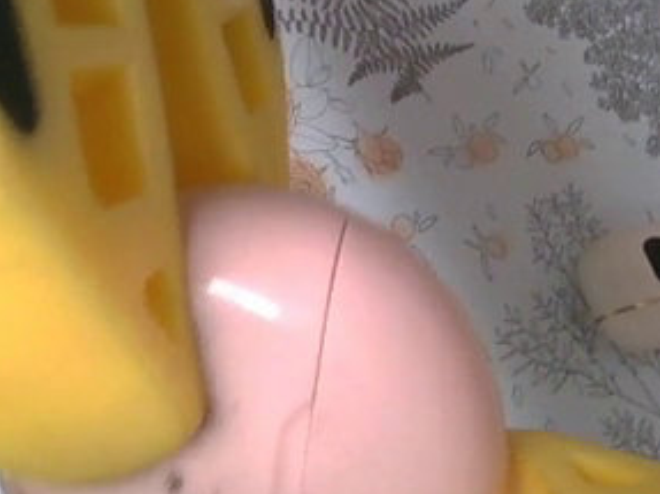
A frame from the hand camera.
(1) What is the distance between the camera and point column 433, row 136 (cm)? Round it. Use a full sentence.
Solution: The range from the camera to point column 433, row 136 is 38 cm.
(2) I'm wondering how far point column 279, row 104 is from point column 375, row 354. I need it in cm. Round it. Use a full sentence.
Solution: Between point column 375, row 354 and point column 279, row 104, the distance is 4 cm.
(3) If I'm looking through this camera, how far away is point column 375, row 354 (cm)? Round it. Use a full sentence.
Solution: The camera is separated from point column 375, row 354 by 8 cm.
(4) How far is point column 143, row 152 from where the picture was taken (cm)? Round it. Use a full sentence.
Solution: The camera sees point column 143, row 152 at a depth of 7 cm.
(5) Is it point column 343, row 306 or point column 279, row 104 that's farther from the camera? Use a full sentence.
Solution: In terms of distance to the camera, between point column 343, row 306 and point column 279, row 104 the larger belongs to point column 279, row 104.
